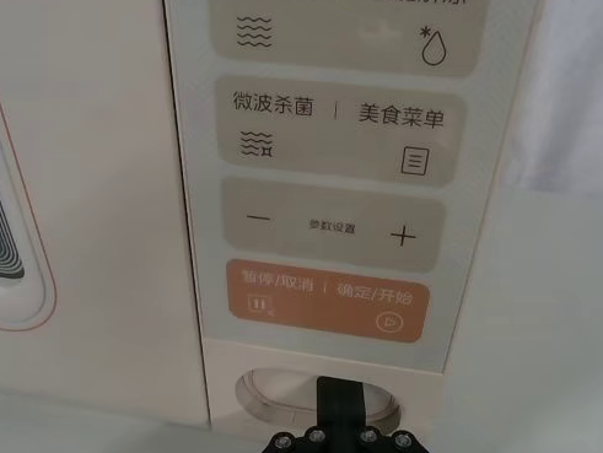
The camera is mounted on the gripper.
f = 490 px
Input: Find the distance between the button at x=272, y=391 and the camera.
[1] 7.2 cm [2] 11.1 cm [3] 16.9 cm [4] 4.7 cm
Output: [3]
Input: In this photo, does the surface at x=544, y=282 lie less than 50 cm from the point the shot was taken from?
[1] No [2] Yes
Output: [2]
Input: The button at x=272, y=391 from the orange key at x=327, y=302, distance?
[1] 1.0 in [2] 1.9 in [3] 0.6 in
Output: [2]
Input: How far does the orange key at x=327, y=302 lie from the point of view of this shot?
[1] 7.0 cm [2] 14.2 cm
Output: [2]
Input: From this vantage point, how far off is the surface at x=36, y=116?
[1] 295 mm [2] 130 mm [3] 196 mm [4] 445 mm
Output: [2]
